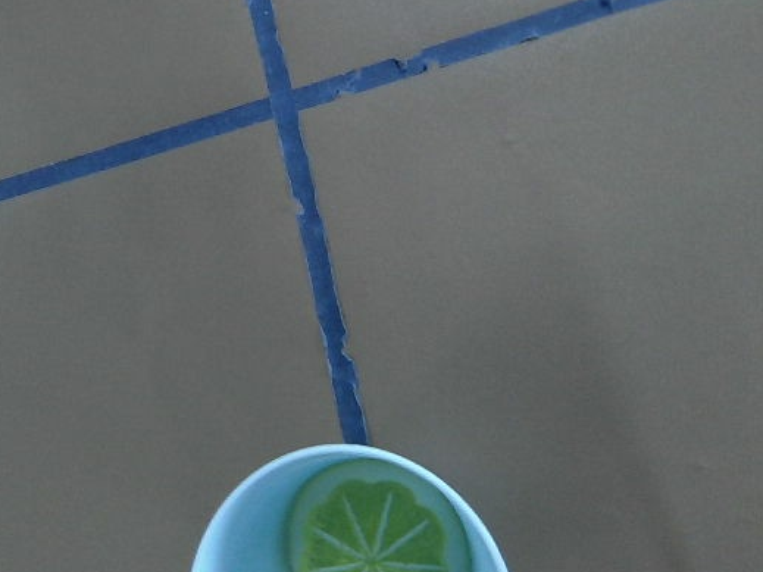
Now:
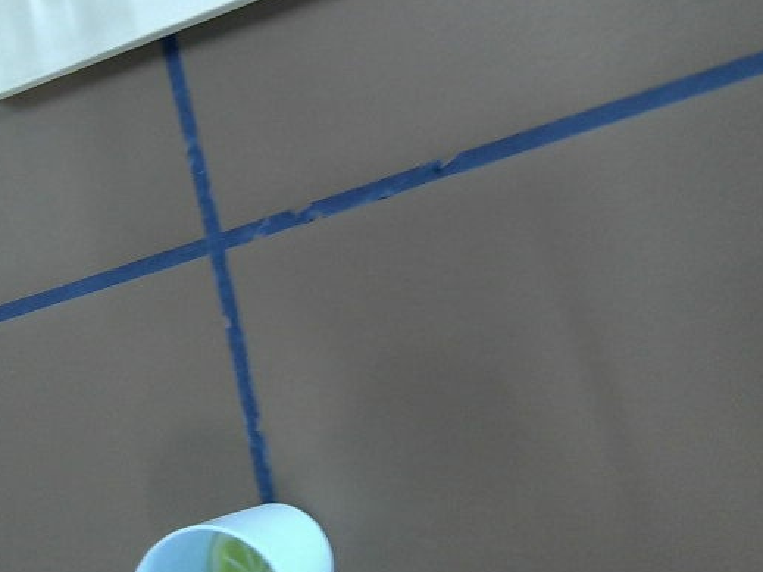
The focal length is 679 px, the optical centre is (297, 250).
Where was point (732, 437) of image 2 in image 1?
out of view
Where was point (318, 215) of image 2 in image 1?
[433, 65]
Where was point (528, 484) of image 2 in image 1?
out of view
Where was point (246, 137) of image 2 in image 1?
out of view
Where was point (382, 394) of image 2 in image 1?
[532, 300]
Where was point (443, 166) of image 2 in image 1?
[613, 0]
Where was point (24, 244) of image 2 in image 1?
[2, 112]
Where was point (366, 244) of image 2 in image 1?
[505, 100]
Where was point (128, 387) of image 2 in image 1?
[148, 300]
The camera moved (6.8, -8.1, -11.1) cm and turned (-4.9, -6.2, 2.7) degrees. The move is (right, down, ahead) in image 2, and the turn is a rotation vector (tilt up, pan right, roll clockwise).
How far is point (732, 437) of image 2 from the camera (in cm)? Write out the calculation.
Match in image 1: out of view, so can't triangulate
Depth ≈ 29.6 cm
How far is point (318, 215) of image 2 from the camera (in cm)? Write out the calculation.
Match in image 1: (433, 65)
Lens distortion: small
With the camera's turn undone = (433, 65) rotated by (4.9, 6.2, -2.7) degrees = (506, -14)
Parallax in y = -14 - 215 = -229 px
Pixels from centre = -14 - 250 = -264 px
Depth = (focal length · move down - pixels from centre · move ahead) / parallax = (679 · (-8.1) - (-264) · (-11.1)) / (-229) = (-5499.9 - 2930.4) / (-229) = -8430.3 / (-229) = 36.8 cm
